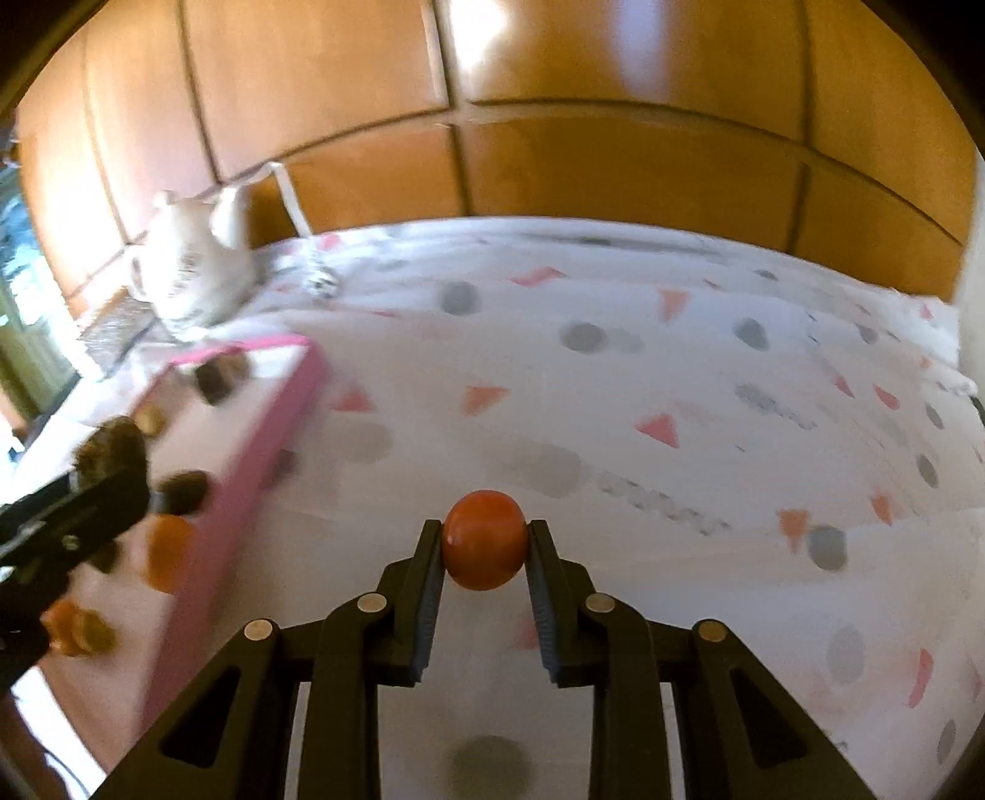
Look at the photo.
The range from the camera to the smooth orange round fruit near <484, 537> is 10.5 centimetres.
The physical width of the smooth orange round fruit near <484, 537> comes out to 2.5 centimetres.
